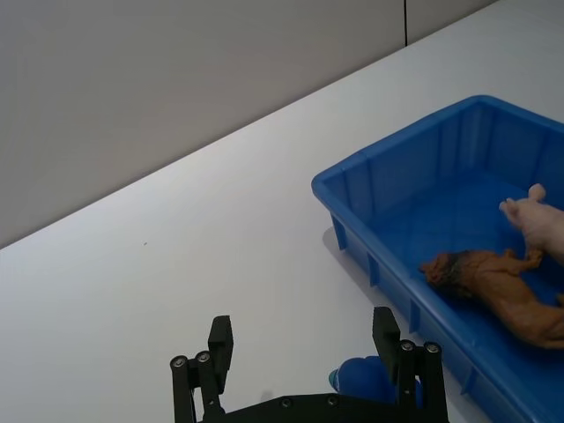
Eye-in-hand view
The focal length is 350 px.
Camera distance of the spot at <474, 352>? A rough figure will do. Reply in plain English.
From where the picture was taken, the spot at <474, 352> is about 16 cm away.
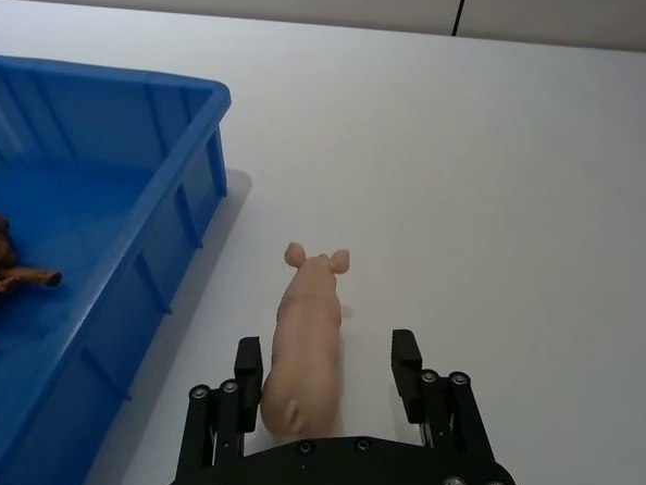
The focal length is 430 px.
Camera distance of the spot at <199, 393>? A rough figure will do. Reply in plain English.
From where the picture was taken, the spot at <199, 393> is about 14 cm away.
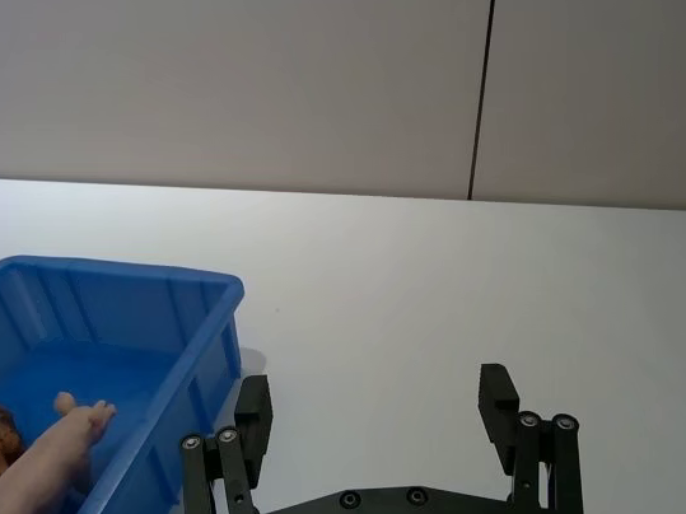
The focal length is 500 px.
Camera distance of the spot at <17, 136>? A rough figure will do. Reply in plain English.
From where the picture was taken, the spot at <17, 136> is about 62 cm away.
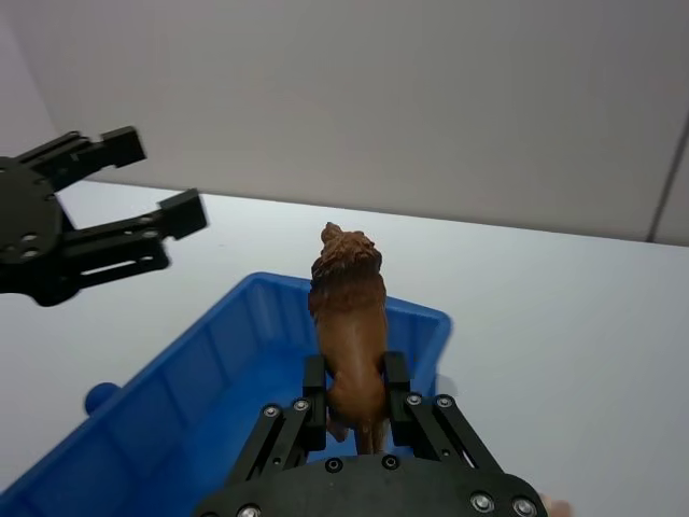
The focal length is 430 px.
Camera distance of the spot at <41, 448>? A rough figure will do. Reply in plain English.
From where the picture was taken, the spot at <41, 448> is about 34 cm away.
